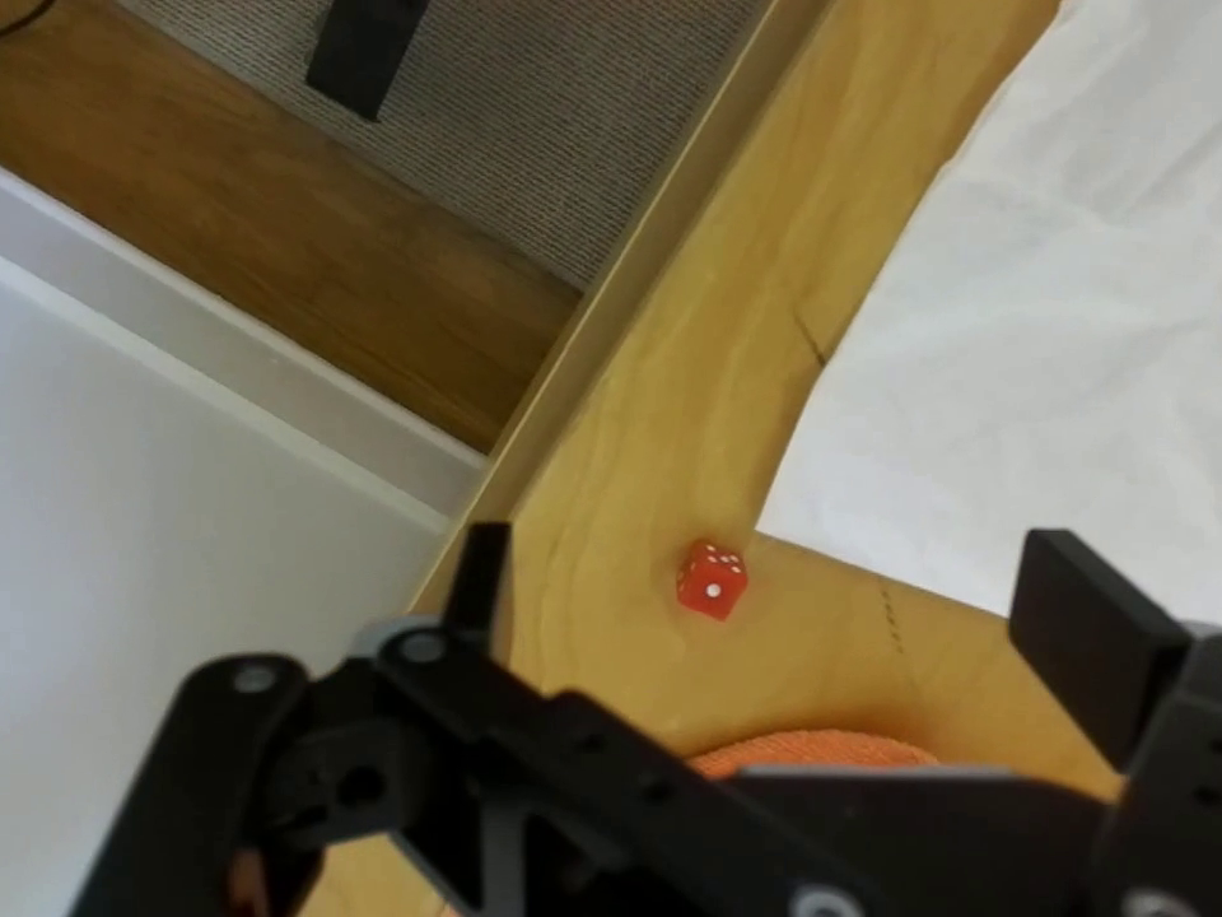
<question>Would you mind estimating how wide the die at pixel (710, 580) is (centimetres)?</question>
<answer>1.8 cm</answer>
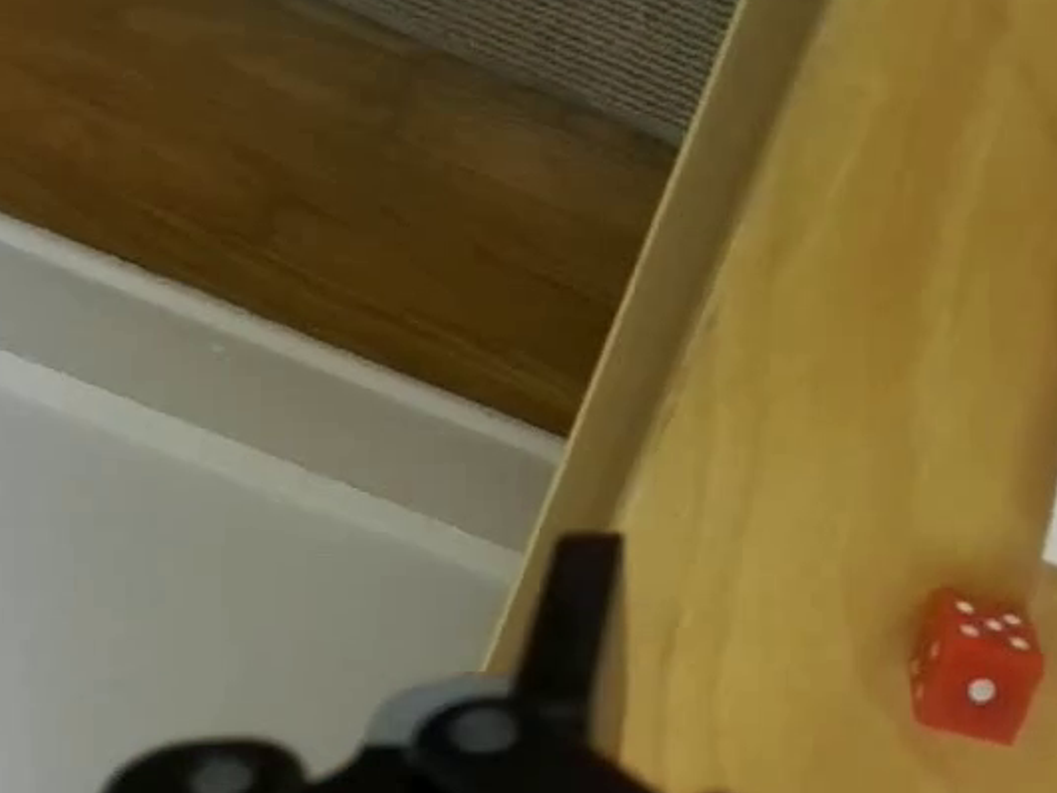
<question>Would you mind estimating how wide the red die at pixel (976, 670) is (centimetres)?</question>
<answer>1.9 cm</answer>
